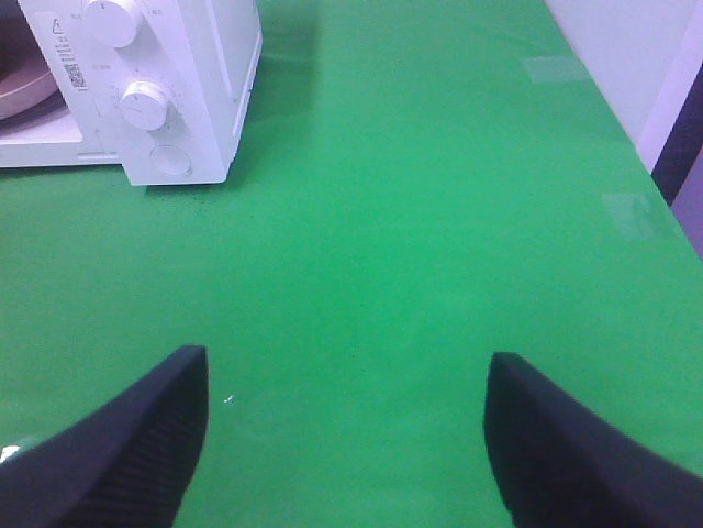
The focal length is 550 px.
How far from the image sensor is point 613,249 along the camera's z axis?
1.514ft

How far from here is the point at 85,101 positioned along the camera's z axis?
0.466m

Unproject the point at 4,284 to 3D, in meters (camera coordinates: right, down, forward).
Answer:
(-0.295, 0.035, 0.473)

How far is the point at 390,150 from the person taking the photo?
0.568 metres

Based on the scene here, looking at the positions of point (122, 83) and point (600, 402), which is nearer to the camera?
point (600, 402)

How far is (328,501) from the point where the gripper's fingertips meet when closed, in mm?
254

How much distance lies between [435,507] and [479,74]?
49.1 centimetres

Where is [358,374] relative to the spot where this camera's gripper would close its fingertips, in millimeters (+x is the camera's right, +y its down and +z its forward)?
(5, 63, 275)

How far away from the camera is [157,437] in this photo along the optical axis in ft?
0.270

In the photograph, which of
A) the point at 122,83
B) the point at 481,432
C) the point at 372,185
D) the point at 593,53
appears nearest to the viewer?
the point at 481,432

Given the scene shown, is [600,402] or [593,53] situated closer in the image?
[600,402]

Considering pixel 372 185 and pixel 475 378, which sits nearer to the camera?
pixel 475 378

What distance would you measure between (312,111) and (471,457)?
410 mm

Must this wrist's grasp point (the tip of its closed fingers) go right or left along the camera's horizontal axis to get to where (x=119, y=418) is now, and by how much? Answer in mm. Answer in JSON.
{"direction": "left", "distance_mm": 34}

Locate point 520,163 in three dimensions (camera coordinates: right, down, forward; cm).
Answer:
(16.6, -7.9, 54.2)

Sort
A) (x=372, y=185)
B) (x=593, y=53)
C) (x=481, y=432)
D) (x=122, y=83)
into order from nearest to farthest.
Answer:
(x=481, y=432)
(x=122, y=83)
(x=372, y=185)
(x=593, y=53)

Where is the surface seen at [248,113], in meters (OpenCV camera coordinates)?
(-0.117, -0.147, 0.624)

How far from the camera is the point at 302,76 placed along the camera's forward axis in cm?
67.2

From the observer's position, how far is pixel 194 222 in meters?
0.510

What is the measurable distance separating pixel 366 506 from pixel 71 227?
36.8cm

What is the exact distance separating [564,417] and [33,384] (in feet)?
1.369

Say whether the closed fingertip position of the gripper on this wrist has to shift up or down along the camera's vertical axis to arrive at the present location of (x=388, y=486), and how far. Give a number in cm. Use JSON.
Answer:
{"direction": "down", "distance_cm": 11.9}

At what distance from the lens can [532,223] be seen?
0.486 m

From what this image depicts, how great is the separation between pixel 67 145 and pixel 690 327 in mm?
558

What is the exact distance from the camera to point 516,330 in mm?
414

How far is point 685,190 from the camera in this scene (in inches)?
23.84

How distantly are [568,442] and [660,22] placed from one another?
0.530m
